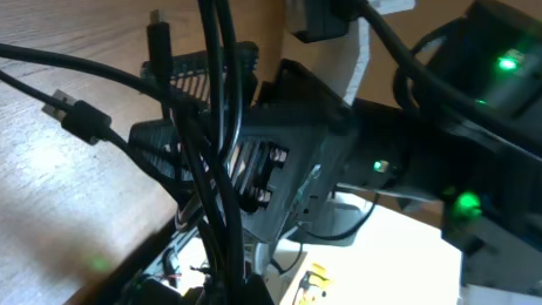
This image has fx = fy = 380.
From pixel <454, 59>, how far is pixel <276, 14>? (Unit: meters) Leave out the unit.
0.604

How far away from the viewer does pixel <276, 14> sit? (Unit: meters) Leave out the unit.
0.766

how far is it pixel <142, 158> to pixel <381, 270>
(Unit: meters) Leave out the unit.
3.055

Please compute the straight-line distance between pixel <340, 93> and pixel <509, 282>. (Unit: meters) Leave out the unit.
0.164

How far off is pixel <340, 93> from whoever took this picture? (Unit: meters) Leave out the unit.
0.203

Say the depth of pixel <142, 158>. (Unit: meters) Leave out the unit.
0.157

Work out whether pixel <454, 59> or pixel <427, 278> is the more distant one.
pixel <427, 278>

